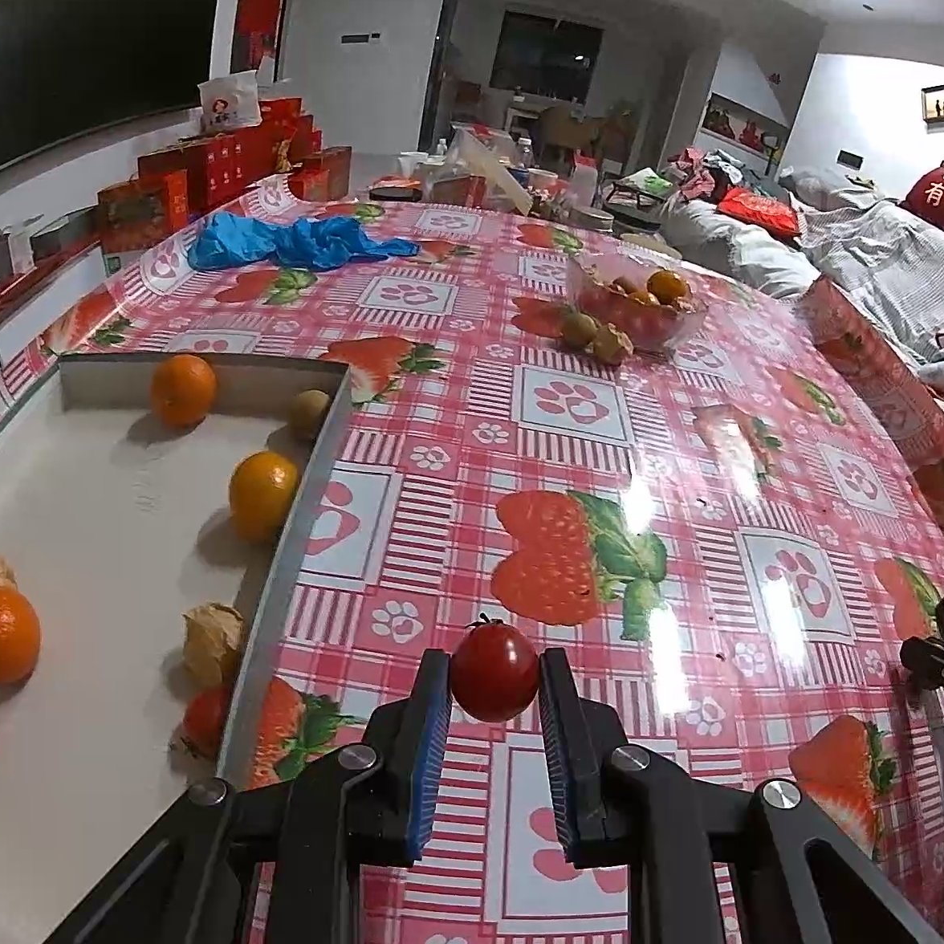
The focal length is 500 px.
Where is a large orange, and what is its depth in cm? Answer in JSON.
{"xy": [185, 384], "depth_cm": 20.9}
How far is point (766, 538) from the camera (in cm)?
25.7
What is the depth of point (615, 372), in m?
0.340
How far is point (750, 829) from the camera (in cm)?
6.1
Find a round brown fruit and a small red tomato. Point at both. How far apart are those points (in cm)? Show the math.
Round brown fruit: at (310, 408), depth ≈ 22.2 cm
Small red tomato: at (492, 662), depth ≈ 11.2 cm
Difference across the image ≈ 12.7 cm
Depth difference = 22.2 - 11.2 = 11.0 cm
Straight-line distance = √(difference across the image² + depth difference²) = √(12.7² + 11.0²) = 16.8 cm
